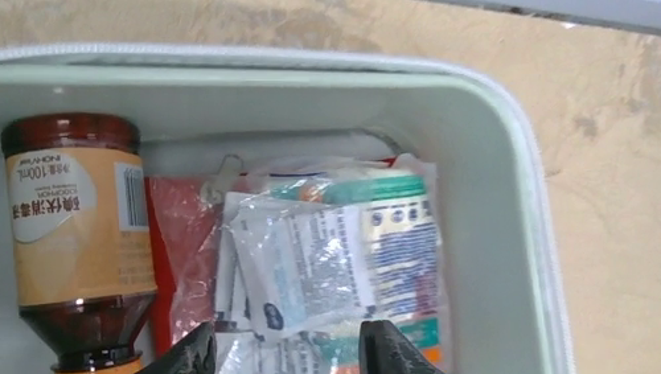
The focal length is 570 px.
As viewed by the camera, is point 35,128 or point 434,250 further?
point 434,250

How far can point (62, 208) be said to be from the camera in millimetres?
176

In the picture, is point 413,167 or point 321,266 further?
point 413,167

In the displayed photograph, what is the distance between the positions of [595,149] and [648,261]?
9.1 centimetres

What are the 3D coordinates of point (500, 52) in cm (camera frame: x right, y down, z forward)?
(10.3, -8.1, 35.4)

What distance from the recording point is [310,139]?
10.34 inches

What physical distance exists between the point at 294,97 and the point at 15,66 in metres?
0.089

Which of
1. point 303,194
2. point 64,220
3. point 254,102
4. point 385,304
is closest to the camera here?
point 64,220

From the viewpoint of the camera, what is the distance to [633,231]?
1.292 ft

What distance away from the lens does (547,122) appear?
0.366 metres

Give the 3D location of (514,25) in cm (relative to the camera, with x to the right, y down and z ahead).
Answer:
(11.4, -9.9, 36.3)

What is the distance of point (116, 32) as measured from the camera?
0.799 ft

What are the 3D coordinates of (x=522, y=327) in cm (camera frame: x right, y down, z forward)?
(8.0, 5.9, 23.3)

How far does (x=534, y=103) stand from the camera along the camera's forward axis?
362 millimetres

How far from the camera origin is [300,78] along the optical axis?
0.629 feet

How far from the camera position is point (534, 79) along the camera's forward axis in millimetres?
365

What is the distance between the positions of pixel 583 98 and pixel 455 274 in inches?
7.49

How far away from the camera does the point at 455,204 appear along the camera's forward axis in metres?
0.265

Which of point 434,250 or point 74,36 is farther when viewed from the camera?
point 434,250

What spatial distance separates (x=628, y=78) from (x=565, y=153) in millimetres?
95

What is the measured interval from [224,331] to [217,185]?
0.057m

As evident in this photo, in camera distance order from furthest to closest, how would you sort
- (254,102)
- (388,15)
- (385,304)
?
1. (388,15)
2. (385,304)
3. (254,102)

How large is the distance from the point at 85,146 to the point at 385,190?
0.119 metres
